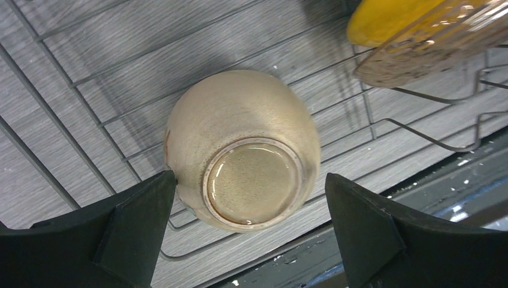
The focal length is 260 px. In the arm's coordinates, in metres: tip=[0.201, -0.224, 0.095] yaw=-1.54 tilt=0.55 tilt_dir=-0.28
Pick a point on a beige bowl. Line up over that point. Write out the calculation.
Beige bowl: at (242, 138)
Going straight down, the gripper lands at: (248, 176)
Error right in the picture ≈ -0.004 m
Error up in the picture ≈ 0.025 m
Picture right, in the arm's axes = (cos(yaw), sin(yaw)) = (cos(-1.54), sin(-1.54)) = (0.031, -1.000)
Picture up, in the arm's axes = (-sin(yaw), cos(yaw)) = (1.000, 0.031)
Move = error right * picture right + error up * picture up = -0.004 * (0.031, -1.000) + 0.025 * (1.000, 0.031) = (0.025, 0.005) m
New position = tip + move = (0.201, -0.224) + (0.025, 0.005) = (0.226, -0.219) m
Length of the move = sqrt(0.025^2 + 0.005^2) = 0.025 m
Lined up before the move (within 0.02 m)? 0.025 >= 0.02, so no
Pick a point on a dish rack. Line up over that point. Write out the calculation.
Dish rack: at (484, 84)
Going straight down, the gripper lands at: (248, 176)
Error right in the picture ≈ 0.242 m
Error up in the picture ≈ 0.040 m
Picture right, in the arm's axes = (cos(yaw), sin(yaw)) = (cos(-1.54), sin(-1.54)) = (0.031, -1.000)
Picture up, in the arm's axes = (-sin(yaw), cos(yaw)) = (1.000, 0.031)
Move = error right * picture right + error up * picture up = 0.242 * (0.031, -1.000) + 0.040 * (1.000, 0.031) = (0.048, -0.241) m
New position = tip + move = (0.201, -0.224) + (0.048, -0.241) = (0.249, -0.465) m
Length of the move = sqrt(0.048^2 + (-0.241)^2) = 0.246 m
Lined up before the move (within 0.02 m)? 0.246 >= 0.02, so no
